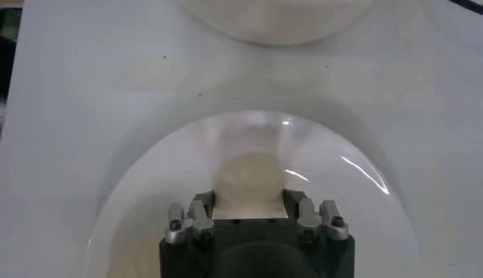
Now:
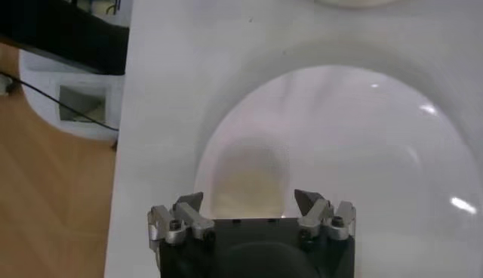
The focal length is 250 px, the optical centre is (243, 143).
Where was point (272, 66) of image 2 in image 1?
[189, 108]
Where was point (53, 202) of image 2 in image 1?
out of view
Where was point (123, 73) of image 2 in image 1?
hidden
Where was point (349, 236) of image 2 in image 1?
on the gripper
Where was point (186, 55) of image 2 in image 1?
[88, 97]
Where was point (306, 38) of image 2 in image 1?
[225, 78]
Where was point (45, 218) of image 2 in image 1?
out of view
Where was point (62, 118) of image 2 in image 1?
out of view
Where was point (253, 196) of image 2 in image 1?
hidden
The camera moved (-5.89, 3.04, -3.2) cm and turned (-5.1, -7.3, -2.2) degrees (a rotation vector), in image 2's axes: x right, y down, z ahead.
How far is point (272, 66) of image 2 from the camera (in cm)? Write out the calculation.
Same point in image 1: (189, 108)
Lens distortion: small
With the camera's turn undone = (189, 108) rotated by (5.1, 7.3, 2.2) degrees = (223, 84)
Shift in x = 223 − 272 = -49 px
Pixels from centre = 223 − 243 = -20 px
Depth = (focal length × move right − pixels from centre × move ahead) / shift = (250 × (-5.89) − (-20) × (-3.2)) / (-49) = (-1472.5 − 64) / (-49) = -1536.5 / (-49) = 31.4 cm
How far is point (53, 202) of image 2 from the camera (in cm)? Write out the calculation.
Same point in image 1: out of view, so can't triangulate
Depth by eye ≈ 109.7 cm
